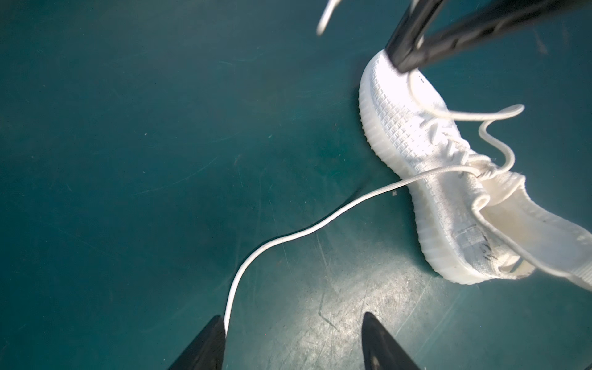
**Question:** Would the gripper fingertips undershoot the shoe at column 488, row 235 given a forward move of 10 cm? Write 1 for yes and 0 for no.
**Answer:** 0

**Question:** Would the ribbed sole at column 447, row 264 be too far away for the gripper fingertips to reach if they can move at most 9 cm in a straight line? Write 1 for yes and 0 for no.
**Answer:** 1

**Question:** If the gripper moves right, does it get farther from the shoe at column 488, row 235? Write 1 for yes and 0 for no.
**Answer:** 0

